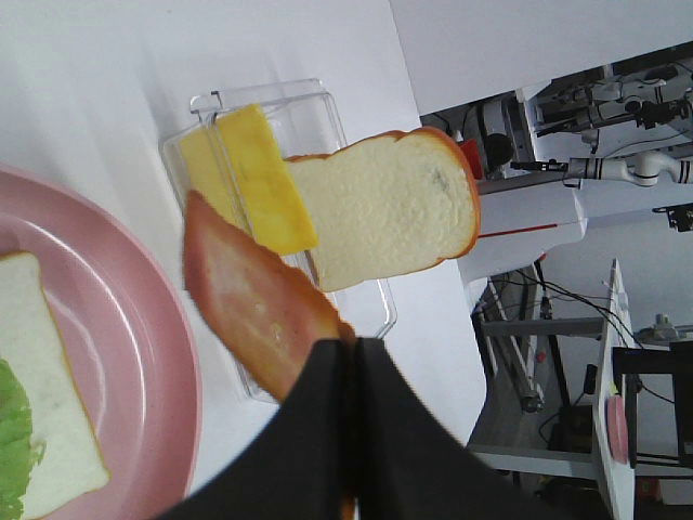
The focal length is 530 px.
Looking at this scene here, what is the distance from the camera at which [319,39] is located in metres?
0.491

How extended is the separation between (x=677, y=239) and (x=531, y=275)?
877 mm

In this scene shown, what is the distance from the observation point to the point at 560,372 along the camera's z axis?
4137 millimetres

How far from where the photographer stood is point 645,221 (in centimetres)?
337.1

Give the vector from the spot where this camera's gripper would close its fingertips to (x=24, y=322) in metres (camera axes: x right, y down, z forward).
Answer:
(-0.128, 0.003, 0.095)

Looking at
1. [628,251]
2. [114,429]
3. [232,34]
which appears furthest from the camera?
[628,251]

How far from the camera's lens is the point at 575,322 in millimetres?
2933

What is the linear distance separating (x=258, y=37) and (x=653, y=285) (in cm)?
366.2

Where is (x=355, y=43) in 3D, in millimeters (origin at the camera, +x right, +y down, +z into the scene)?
(11, -196, 546)

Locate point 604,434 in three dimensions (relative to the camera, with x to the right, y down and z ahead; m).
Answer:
(0.783, 0.598, 1.625)

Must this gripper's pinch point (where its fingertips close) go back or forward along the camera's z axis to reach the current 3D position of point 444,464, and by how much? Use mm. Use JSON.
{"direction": "back", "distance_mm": 49}

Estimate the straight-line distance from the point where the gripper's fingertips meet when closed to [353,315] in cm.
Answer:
33.7

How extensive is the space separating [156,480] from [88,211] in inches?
5.23

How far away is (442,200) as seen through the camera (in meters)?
0.364

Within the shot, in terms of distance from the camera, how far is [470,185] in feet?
1.173

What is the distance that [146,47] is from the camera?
321mm

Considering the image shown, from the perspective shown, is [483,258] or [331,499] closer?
[331,499]

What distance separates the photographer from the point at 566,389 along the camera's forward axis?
4150mm

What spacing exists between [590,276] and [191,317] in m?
3.671

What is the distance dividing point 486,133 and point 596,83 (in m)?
1.222

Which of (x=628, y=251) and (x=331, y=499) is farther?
(x=628, y=251)

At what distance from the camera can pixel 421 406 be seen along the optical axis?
8.8 cm

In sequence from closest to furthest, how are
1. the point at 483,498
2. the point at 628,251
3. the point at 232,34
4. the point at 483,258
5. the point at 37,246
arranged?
1. the point at 483,498
2. the point at 37,246
3. the point at 232,34
4. the point at 483,258
5. the point at 628,251

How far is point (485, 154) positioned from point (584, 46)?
8.700ft

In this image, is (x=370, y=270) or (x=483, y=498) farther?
(x=370, y=270)

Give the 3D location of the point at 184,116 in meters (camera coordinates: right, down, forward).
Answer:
(-0.101, -0.075, 0.337)

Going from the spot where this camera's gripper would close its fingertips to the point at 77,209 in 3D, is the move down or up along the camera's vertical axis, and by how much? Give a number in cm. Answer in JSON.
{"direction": "up", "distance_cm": 4.3}
